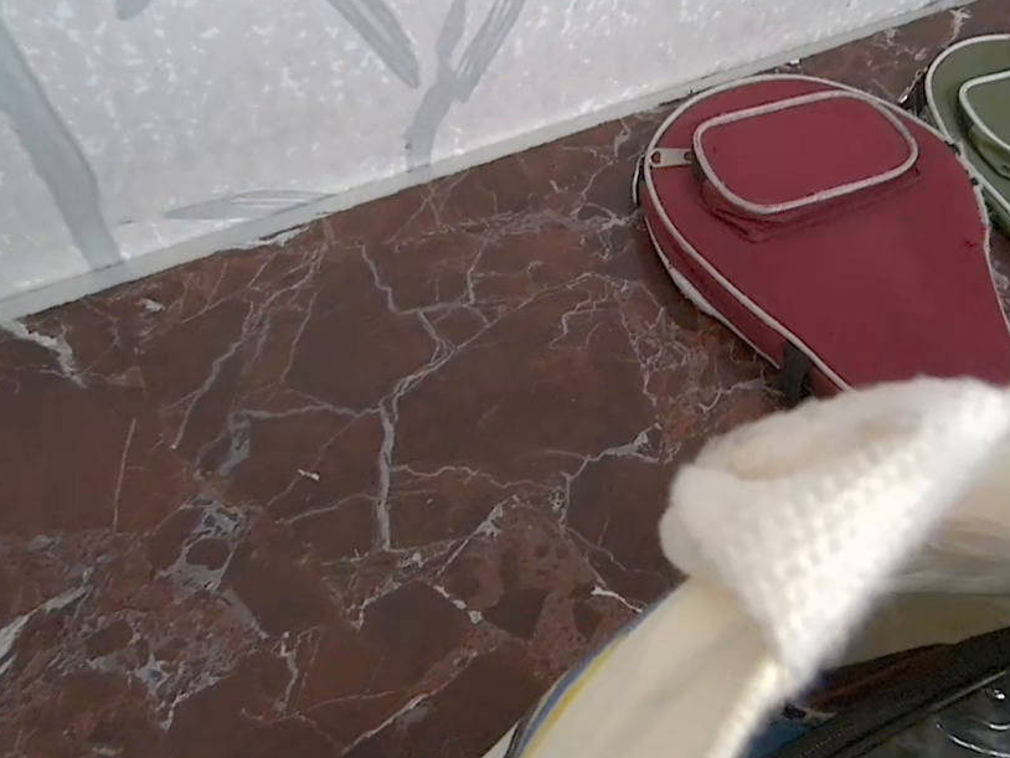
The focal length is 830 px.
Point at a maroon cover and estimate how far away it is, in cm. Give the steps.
Position in the image: (810, 207)
Endpoints: (675, 281), (980, 204)
Size in pixels = sqrt((980 - 675)**2 + (281 - 204)**2) = 315 px
Real size ~ 19.2 cm
Distance from the camera = focal length * real size / size in pixels = 830 * 19.2 / 315 = 50.6 cm
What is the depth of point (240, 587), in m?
0.397
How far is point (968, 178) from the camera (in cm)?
52.3
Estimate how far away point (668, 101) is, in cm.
61.0
